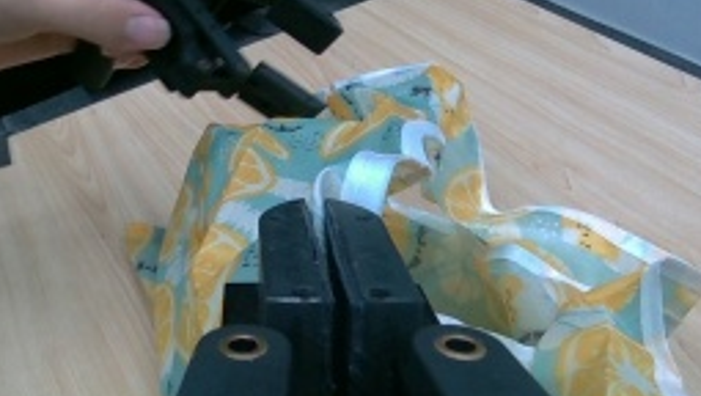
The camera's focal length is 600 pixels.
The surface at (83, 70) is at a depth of 32.6 cm.
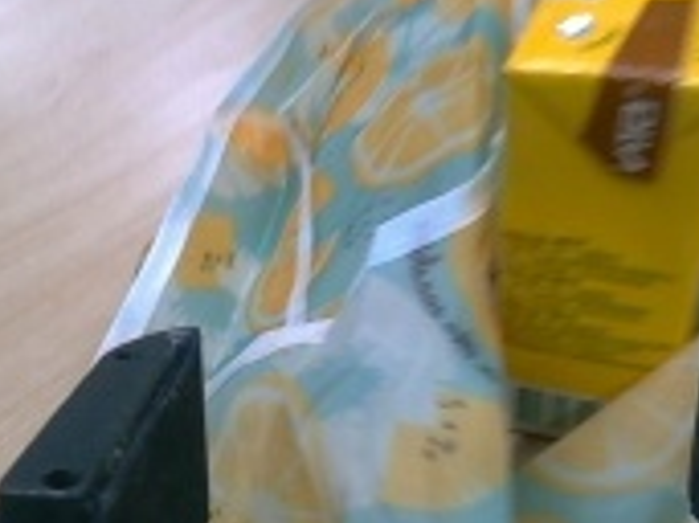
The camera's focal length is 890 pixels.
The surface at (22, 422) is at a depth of 24.5 cm.
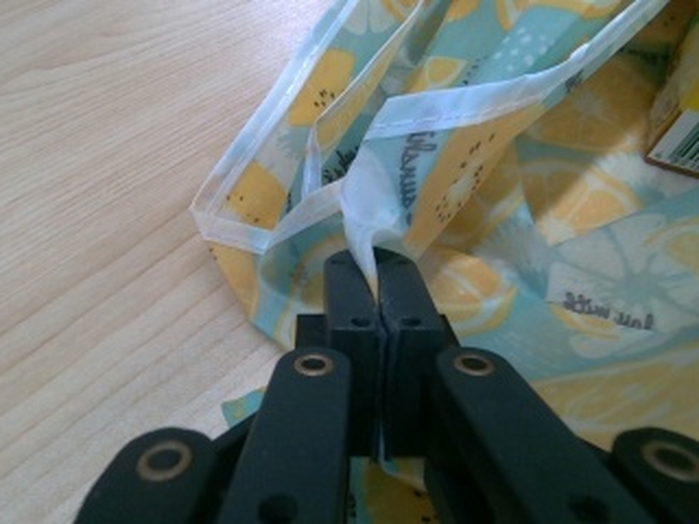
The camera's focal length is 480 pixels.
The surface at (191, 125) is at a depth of 16.8 cm.
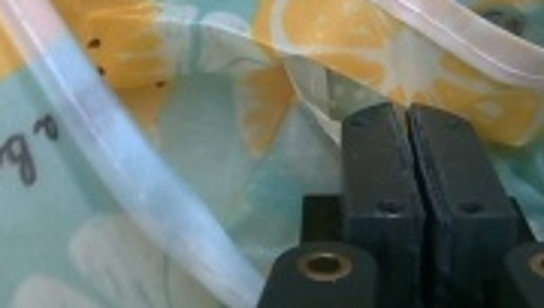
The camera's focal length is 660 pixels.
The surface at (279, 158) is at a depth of 10.3 cm.
